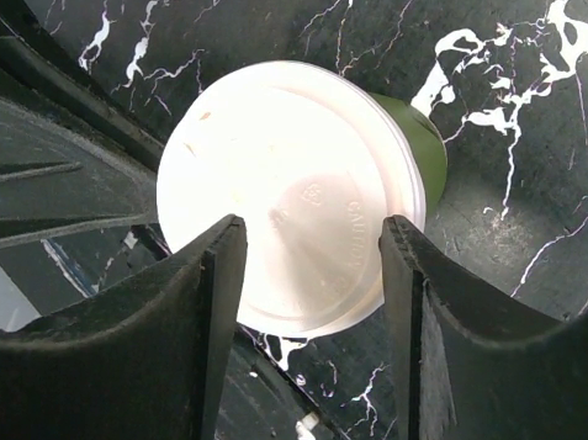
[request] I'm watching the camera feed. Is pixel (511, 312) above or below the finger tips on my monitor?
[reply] below
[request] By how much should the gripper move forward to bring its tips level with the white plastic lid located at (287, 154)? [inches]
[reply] 0.8
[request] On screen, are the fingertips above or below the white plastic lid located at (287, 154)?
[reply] below
